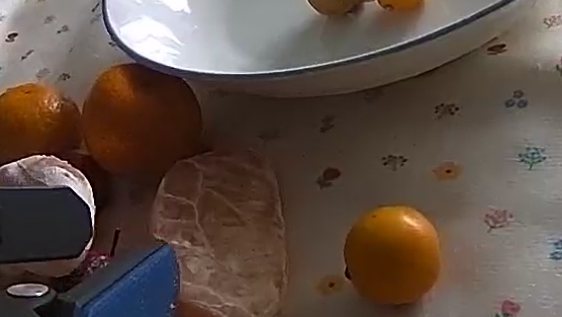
Hit the small orange fruit at pixel column 390, row 249 sideways toward the nearest side edge of the frame. Which way is that, left or right?
[a] left
[b] right
Answer: b
Does a rightward nudge carry the small orange fruit at pixel column 390, row 249 toward the centre or away from the centre of the image?
[a] away from the centre
[b] toward the centre
Answer: a
